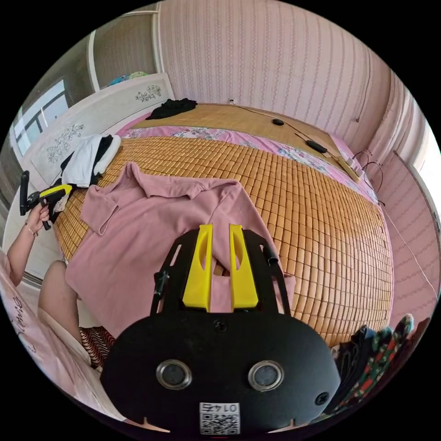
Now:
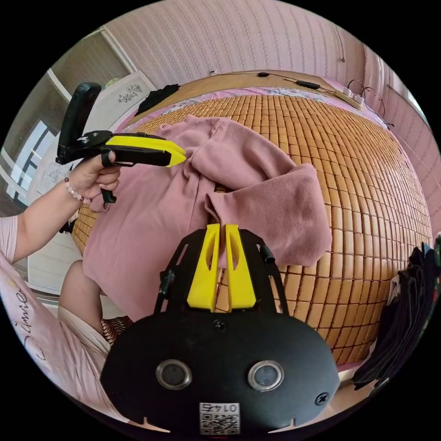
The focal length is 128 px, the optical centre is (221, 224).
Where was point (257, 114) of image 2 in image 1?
[265, 182]
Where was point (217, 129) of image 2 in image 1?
[227, 195]
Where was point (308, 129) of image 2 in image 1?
[304, 212]
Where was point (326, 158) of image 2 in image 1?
[309, 248]
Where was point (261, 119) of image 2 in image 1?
[267, 190]
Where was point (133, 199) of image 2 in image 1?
[131, 237]
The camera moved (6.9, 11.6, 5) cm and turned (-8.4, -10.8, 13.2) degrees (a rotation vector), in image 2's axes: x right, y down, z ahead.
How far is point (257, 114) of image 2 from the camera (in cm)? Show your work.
Same point in image 1: (265, 182)
Lens distortion: too large to triangulate
Estimated depth ≈ 33.2 cm
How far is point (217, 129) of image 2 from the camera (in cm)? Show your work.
Same point in image 1: (227, 195)
Lens distortion: too large to triangulate
Estimated depth ≈ 30.0 cm
